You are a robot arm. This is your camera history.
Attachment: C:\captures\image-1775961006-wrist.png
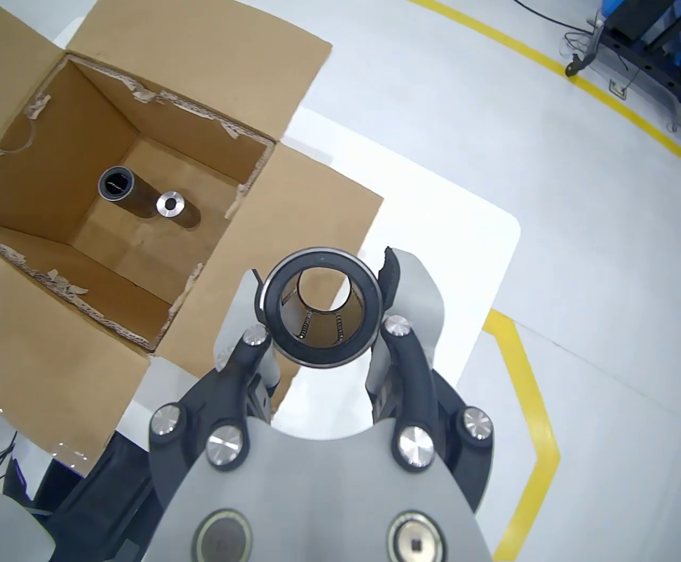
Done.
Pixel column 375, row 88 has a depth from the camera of 118.4 cm.
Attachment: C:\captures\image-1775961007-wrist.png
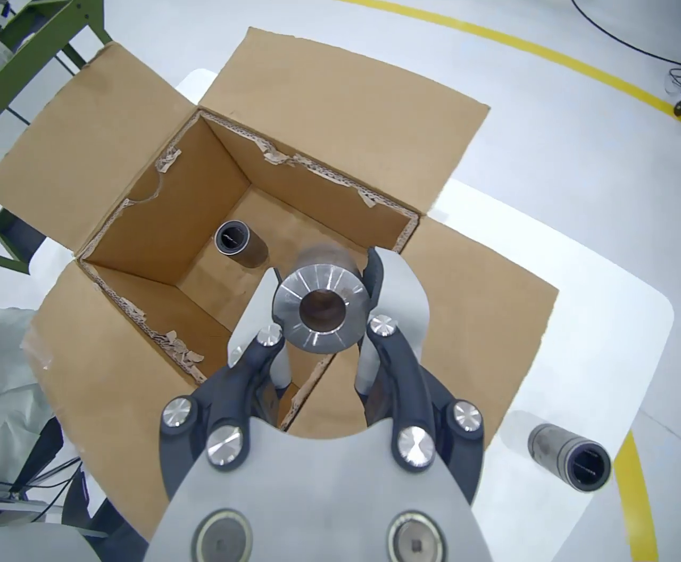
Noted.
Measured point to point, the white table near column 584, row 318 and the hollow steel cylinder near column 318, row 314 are 41.1 cm apart.
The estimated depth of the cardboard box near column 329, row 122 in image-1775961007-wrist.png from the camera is 25.1 cm.
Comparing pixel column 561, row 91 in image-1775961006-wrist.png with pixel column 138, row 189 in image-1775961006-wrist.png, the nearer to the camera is pixel column 138, row 189 in image-1775961006-wrist.png.
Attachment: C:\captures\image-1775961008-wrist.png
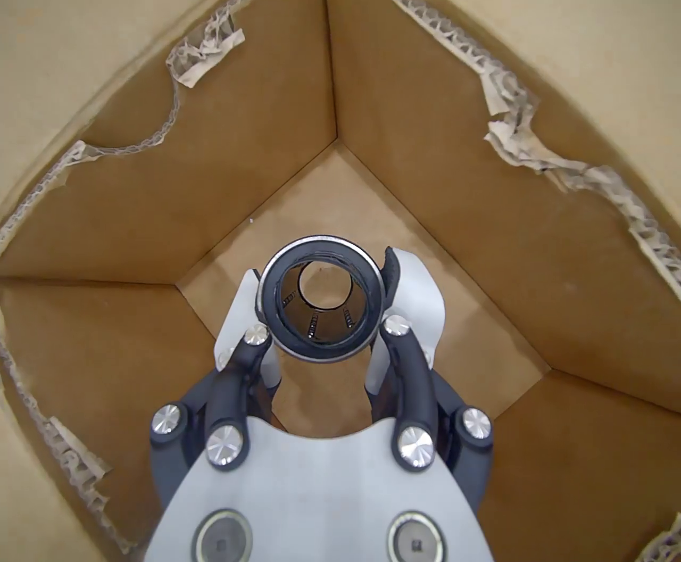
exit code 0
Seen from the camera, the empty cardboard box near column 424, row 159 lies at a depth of 15.5 cm.
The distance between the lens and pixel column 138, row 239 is 16.6 cm.
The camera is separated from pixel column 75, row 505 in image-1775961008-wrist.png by 8.4 cm.
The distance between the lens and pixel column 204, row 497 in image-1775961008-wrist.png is 4.9 cm.
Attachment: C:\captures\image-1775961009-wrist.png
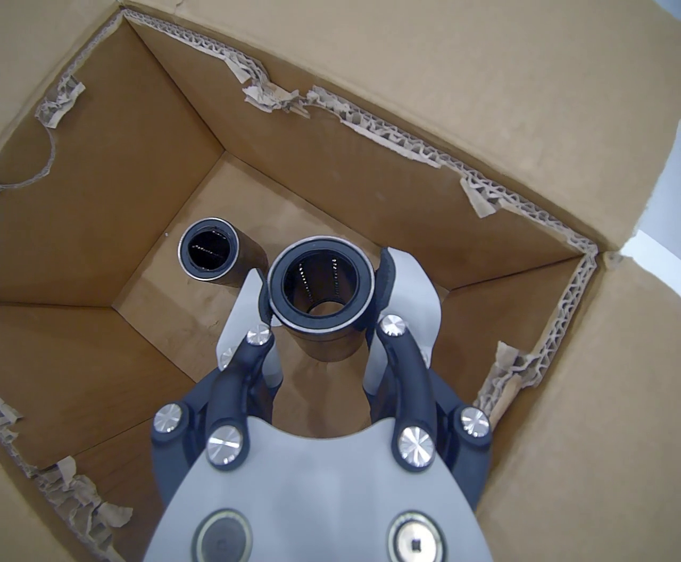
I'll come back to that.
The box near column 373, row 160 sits 13.0 cm from the camera.
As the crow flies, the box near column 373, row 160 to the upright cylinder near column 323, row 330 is 8.9 cm.
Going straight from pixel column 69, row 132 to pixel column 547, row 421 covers 30.0 cm.
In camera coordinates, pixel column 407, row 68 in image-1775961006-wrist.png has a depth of 121.6 cm.
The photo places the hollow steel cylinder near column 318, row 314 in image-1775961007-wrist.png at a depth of 9.8 cm.
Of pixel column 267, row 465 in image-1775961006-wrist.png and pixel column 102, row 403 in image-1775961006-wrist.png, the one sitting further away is pixel column 102, row 403 in image-1775961006-wrist.png.
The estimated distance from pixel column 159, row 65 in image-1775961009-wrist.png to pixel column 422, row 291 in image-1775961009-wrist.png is 24.6 cm.
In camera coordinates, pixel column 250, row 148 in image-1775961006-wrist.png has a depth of 27.5 cm.
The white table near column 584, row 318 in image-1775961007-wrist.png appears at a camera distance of 31.3 cm.
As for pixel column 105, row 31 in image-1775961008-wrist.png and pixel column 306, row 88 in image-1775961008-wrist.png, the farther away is pixel column 306, row 88 in image-1775961008-wrist.png.
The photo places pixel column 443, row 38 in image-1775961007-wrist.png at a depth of 134.6 cm.
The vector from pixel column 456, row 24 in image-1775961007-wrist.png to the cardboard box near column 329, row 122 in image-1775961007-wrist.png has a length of 187.6 cm.
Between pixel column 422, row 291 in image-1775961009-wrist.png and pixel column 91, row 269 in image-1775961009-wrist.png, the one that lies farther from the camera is pixel column 91, row 269 in image-1775961009-wrist.png.
